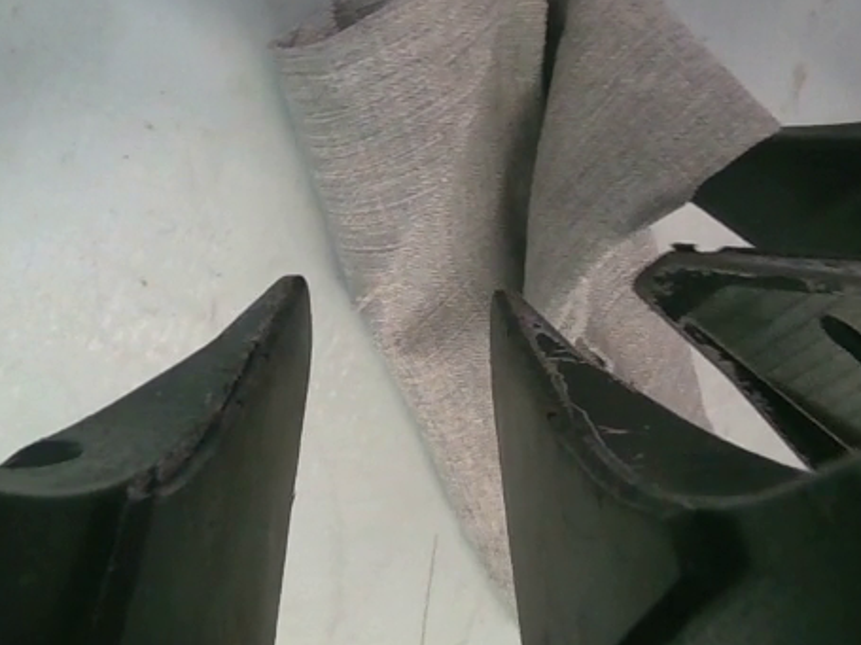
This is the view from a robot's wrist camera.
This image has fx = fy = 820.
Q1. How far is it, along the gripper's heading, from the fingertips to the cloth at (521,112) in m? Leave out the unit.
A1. 0.070

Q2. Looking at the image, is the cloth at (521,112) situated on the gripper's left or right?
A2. right

